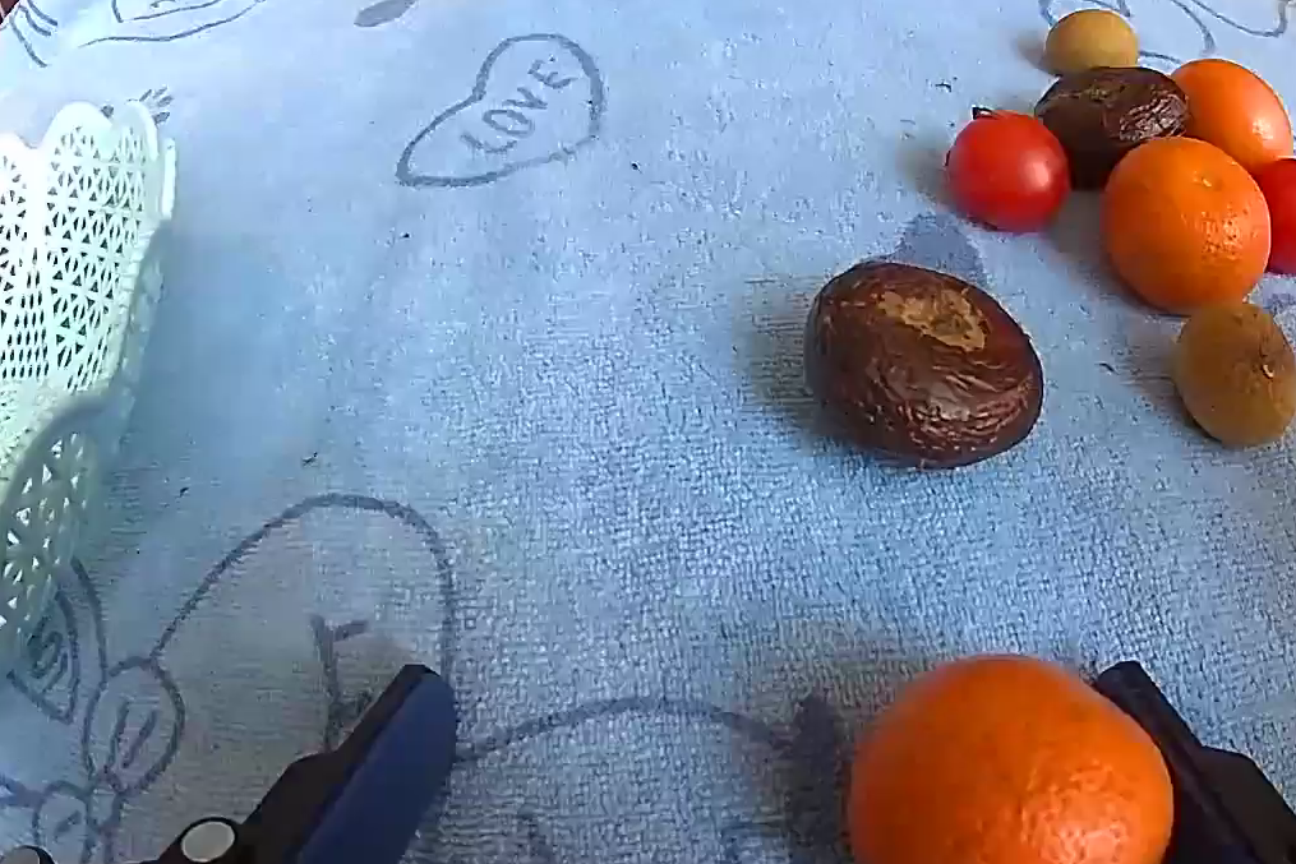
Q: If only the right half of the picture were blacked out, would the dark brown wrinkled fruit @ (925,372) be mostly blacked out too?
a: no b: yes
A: b
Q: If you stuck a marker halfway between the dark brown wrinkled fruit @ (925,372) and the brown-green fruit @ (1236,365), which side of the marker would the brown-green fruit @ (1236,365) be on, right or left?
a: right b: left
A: a
